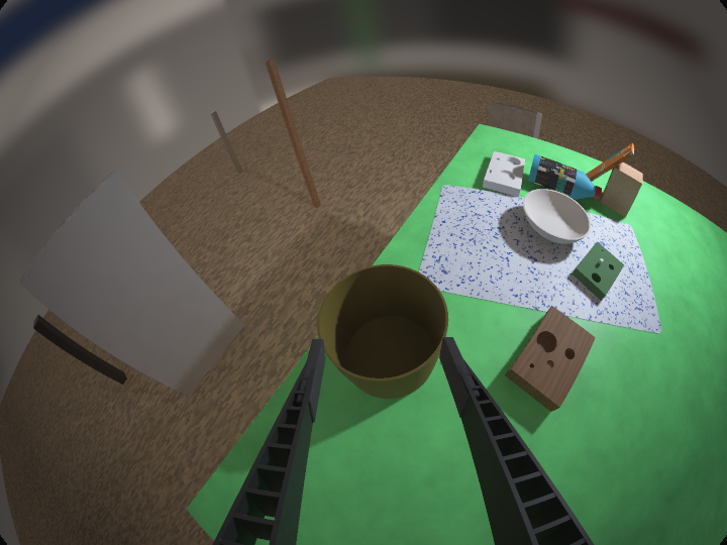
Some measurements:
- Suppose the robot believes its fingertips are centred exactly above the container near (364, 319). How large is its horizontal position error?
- 7 centimetres
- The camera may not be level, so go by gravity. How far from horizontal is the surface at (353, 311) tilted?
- 86°
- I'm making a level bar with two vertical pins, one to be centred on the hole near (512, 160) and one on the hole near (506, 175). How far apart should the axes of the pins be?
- 7 centimetres
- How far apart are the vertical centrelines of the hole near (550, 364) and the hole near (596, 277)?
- 18 centimetres
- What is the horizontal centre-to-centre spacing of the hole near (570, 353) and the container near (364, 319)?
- 23 centimetres
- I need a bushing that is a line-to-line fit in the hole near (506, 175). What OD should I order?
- 4 centimetres
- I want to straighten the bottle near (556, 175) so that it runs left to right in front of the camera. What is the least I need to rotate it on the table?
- 35°
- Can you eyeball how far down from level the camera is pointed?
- 51°
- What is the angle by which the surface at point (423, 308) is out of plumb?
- 4°
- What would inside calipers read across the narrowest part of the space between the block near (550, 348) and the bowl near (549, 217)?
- 12 centimetres
